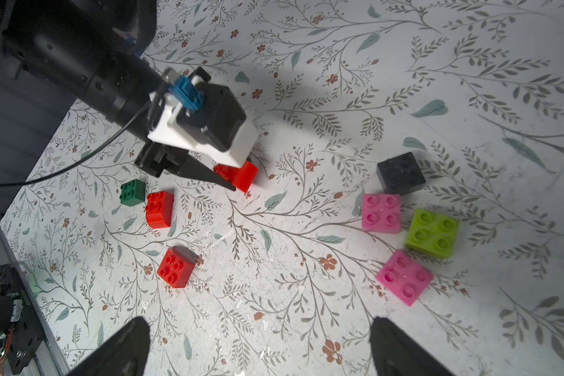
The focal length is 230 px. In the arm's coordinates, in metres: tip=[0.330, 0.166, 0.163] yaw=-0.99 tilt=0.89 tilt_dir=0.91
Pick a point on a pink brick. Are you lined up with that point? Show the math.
Pink brick: at (405, 277)
Spot straight below the gripper: (319, 309)
Error right in the picture ≈ 0.076 m
Error up in the picture ≈ 0.027 m
Picture right, in the arm's axes = (cos(yaw), sin(yaw)) = (cos(-0.99), sin(-0.99)) = (0.549, -0.836)
Picture up, in the arm's axes = (-sin(yaw), cos(yaw)) = (0.836, 0.549)
Move = error right * picture right + error up * picture up = 0.076 * (0.549, -0.836) + 0.027 * (0.836, 0.549) = (0.064, -0.049) m
Target = tip + move = (0.330, 0.166) + (0.064, -0.049) = (0.394, 0.117) m
Distance to move = sqrt(0.064^2 + (-0.049)^2) = 0.081 m
Lined up (within 0.02 m)? 0.081 >= 0.02, so no
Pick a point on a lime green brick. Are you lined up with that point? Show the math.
Lime green brick: at (432, 234)
Spot straight below the gripper: (319, 309)
Error right in the picture ≈ 0.101 m
Error up in the picture ≈ 0.058 m
Picture right, in the arm's axes = (cos(yaw), sin(yaw)) = (cos(-0.99), sin(-0.99)) = (0.549, -0.836)
Picture up, in the arm's axes = (-sin(yaw), cos(yaw)) = (0.836, 0.549)
Move = error right * picture right + error up * picture up = 0.101 * (0.549, -0.836) + 0.058 * (0.836, 0.549) = (0.104, -0.053) m
Target = tip + move = (0.330, 0.166) + (0.104, -0.053) = (0.434, 0.113) m
Distance to move = sqrt(0.104^2 + (-0.053)^2) = 0.117 m
Lined up (within 0.02 m)? 0.117 >= 0.02, so no
